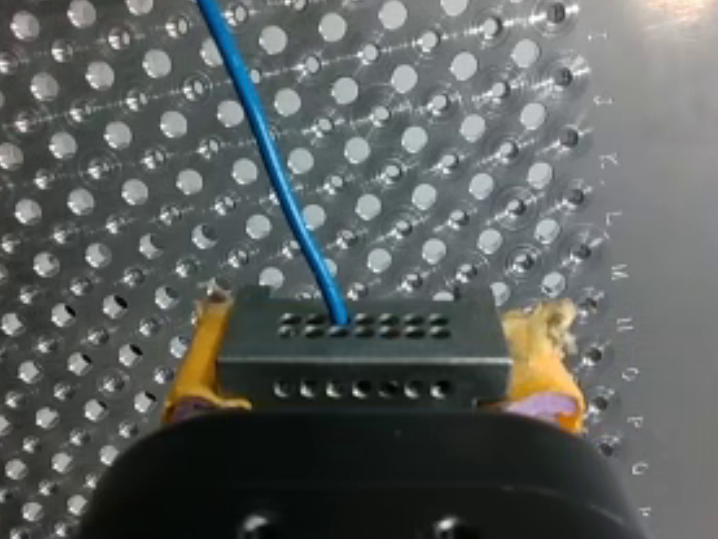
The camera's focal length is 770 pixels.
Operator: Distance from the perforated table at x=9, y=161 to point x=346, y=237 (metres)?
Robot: ~0.122m
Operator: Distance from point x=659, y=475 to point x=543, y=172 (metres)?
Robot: ~0.130m
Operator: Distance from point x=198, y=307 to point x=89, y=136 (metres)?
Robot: ~0.071m
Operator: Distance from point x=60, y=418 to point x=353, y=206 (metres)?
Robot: ~0.145m
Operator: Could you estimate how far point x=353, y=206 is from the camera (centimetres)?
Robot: ~27.5cm
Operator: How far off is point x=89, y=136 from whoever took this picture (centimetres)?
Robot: ~27.2cm
